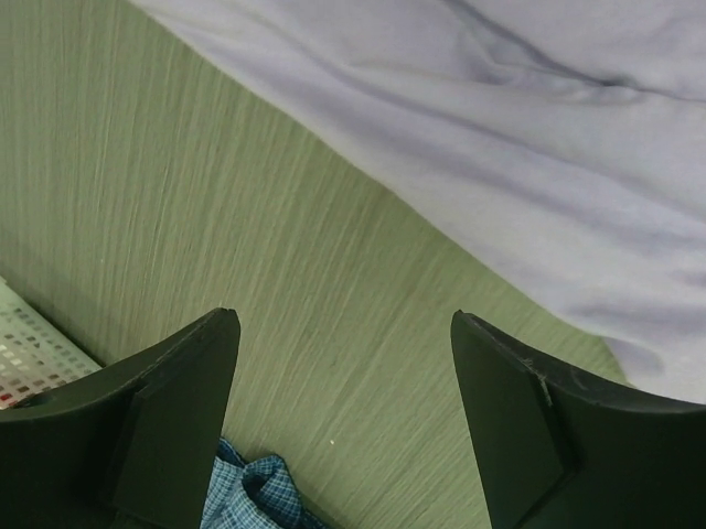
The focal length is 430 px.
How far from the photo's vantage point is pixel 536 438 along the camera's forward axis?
83mm

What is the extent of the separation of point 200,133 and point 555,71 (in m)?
0.220

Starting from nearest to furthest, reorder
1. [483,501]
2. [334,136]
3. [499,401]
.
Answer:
[499,401]
[334,136]
[483,501]

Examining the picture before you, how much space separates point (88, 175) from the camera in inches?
14.06

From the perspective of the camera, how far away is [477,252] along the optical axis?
241 mm

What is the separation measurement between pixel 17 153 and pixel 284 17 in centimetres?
30.8

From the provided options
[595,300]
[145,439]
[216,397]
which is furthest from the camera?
[595,300]

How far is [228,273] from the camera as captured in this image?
1.079 feet

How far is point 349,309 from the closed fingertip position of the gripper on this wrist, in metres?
0.144

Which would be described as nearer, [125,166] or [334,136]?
[334,136]

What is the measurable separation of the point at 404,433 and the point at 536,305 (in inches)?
5.44

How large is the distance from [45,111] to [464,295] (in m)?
0.363

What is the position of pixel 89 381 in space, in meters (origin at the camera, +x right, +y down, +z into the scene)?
(-0.052, 0.023, 0.085)

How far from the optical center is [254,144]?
27.9 cm

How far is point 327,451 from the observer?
352 millimetres

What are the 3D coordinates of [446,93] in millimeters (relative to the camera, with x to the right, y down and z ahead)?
(46, -87, 216)

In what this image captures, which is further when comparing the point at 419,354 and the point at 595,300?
the point at 419,354

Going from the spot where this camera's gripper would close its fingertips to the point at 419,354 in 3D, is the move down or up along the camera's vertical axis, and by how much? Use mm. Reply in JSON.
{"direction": "down", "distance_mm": 39}

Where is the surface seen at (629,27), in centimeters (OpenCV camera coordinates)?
(11.4, -9.9, 17.7)

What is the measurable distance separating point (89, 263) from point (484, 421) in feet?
1.320

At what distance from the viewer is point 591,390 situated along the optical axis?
79 millimetres

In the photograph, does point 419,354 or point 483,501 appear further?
point 483,501

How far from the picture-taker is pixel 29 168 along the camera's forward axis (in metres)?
0.388

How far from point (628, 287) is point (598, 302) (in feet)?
0.054

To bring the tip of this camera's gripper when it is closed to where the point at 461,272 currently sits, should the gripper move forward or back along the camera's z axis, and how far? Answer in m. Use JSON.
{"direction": "forward", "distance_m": 0.101}

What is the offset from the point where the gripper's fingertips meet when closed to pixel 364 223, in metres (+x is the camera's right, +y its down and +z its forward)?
(0.010, -0.045, 0.116)

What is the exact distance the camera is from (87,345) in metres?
0.452
